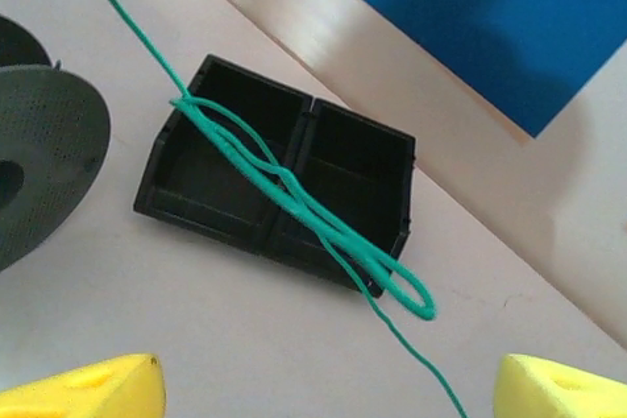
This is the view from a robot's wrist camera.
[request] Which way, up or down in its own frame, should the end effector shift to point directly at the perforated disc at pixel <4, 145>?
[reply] down
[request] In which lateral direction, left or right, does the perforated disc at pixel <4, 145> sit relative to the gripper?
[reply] left
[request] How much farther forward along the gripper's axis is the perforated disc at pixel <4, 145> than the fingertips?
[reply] approximately 23.3 centimetres
